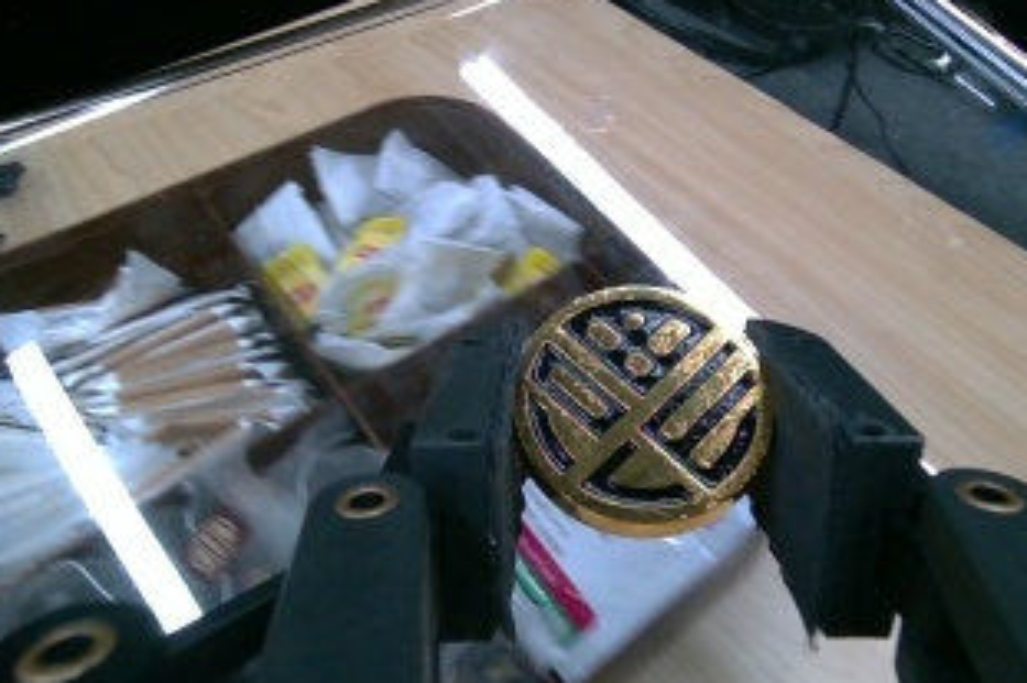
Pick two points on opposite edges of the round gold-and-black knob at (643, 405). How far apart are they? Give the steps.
Actual size ≈ 3.2 cm
Endpoints: (643, 288), (643, 536)
Apparent size = 536 - 288 = 248 px
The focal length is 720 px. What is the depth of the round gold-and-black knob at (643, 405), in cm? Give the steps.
Distance = focal length × actual size / apparent size = 720 × 3.2 / 248 = 9.3 cm
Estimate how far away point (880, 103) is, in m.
1.556
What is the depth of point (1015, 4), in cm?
165.9
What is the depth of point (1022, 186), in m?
1.391
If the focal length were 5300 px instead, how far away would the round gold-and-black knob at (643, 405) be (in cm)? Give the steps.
Distance = focal length × actual size / apparent size = 5300 × 3.2 / 248 = 68.4 cm
